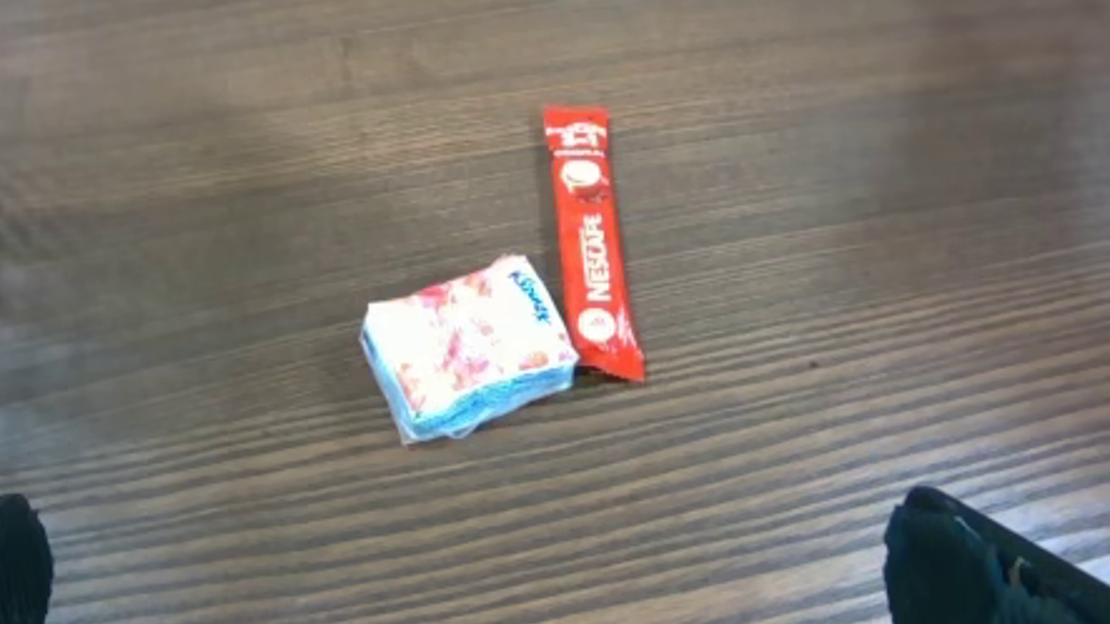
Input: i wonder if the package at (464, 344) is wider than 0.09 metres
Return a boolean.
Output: false
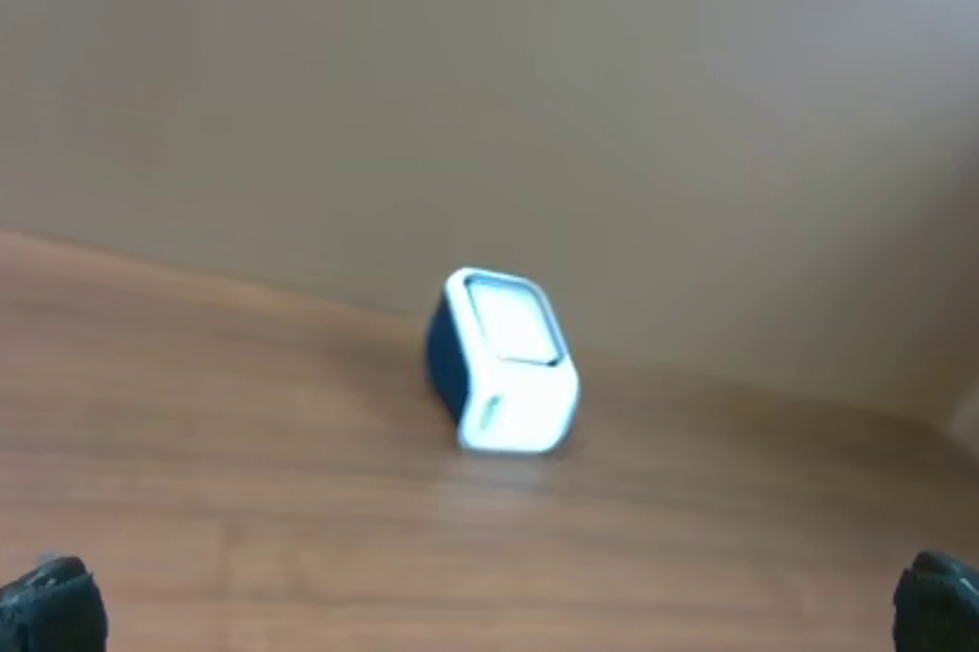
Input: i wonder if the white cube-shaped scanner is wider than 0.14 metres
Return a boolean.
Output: false
